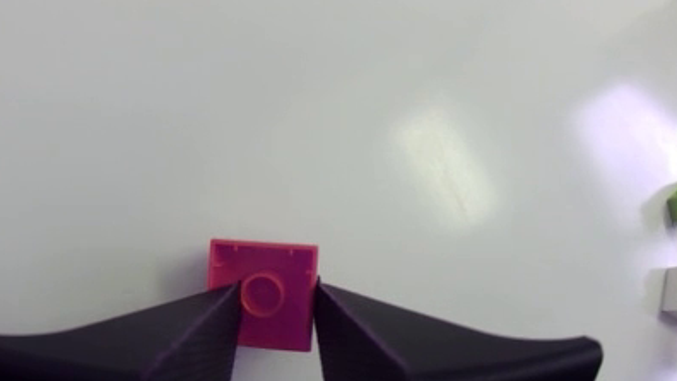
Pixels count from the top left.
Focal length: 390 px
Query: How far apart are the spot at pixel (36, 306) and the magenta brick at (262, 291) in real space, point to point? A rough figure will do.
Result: Approx. 0.09 metres.
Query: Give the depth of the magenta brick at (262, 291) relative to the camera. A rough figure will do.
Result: Approx. 0.11 metres.
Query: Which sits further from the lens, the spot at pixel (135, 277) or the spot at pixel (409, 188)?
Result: The spot at pixel (409, 188).
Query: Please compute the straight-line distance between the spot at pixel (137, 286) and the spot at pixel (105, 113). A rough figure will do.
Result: Approx. 0.07 metres.
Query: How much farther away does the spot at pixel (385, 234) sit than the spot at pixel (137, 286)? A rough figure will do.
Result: Approx. 0.03 metres.
